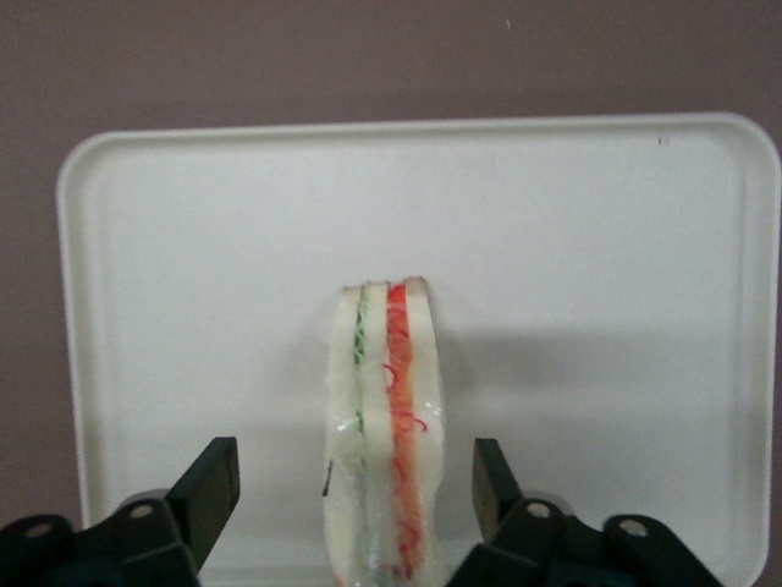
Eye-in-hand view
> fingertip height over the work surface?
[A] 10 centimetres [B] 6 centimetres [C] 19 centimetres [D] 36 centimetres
A
